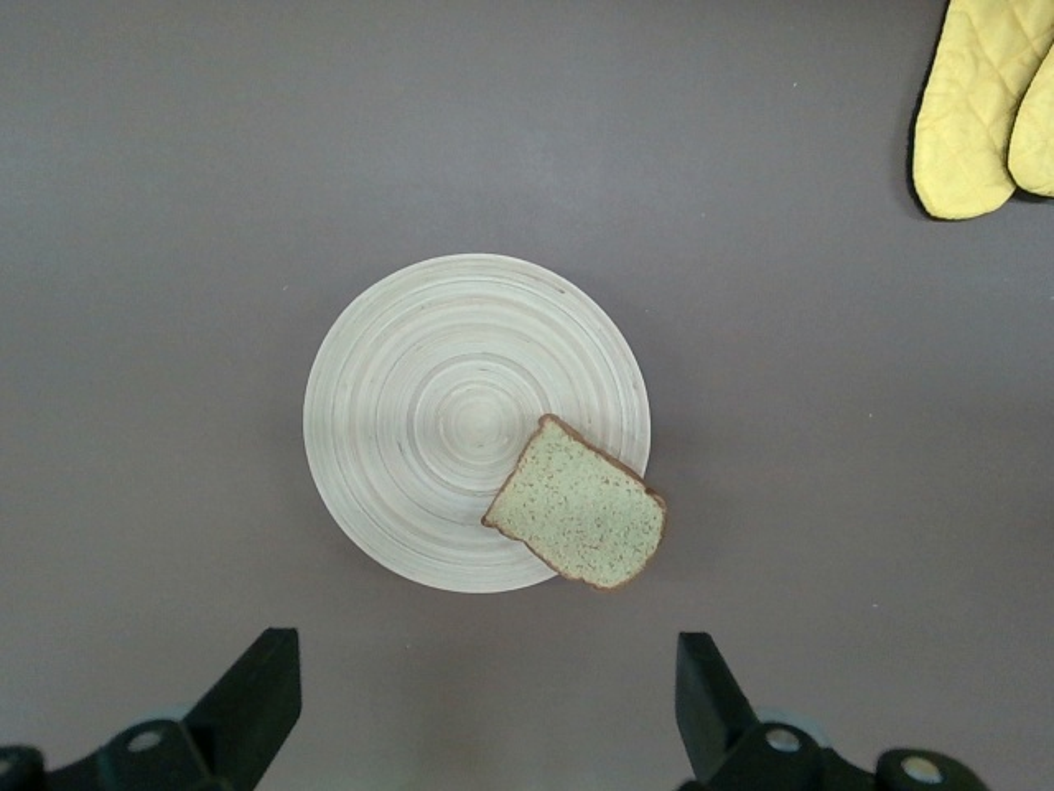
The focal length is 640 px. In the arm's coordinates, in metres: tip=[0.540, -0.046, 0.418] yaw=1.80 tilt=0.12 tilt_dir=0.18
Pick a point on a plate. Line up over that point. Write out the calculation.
Plate: at (437, 371)
Spot straight below the gripper: (523, 376)
Offset right in the picture ≈ -0.077 m
Offset up in the picture ≈ 0.006 m
Picture right, in the arm's axes = (cos(yaw), sin(yaw)) = (cos(1.80), sin(1.80)) = (-0.227, 0.974)
Picture up, in the arm's axes = (-sin(yaw), cos(yaw)) = (-0.974, -0.227)
Move = offset right × picture right + offset up × picture up = -0.077 × (-0.227, 0.974) + 0.006 × (-0.974, -0.227) = (0.012, -0.076) m
Goal = tip + move = (0.540, -0.046) + (0.012, -0.076) = (0.552, -0.122) m
Length of the move = √(0.012² + (-0.076)²) = 0.077 m
Lined up to begin with (within 0.02 m)? 0.077 ≥ 0.02, so no
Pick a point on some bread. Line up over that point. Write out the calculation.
Bread: at (583, 511)
Spot straight below the gripper: (523, 376)
Offset right in the picture ≈ 0.052 m
Offset up in the picture ≈ -0.113 m
Picture right, in the arm's axes = (cos(yaw), sin(yaw)) = (cos(1.80), sin(1.80)) = (-0.227, 0.974)
Picture up, in the arm's axes = (-sin(yaw), cos(yaw)) = (-0.974, -0.227)
Move = offset right × picture right + offset up × picture up = 0.052 × (-0.227, 0.974) + (-0.113) × (-0.974, -0.227) = (0.098, 0.076) m
Goal = tip + move = (0.540, -0.046) + (0.098, 0.076) = (0.638, 0.030) m
Length of the move = √(0.098² + 0.076²) = 0.124 m
Lined up to begin with (within 0.02 m)? 0.124 ≥ 0.02, so no
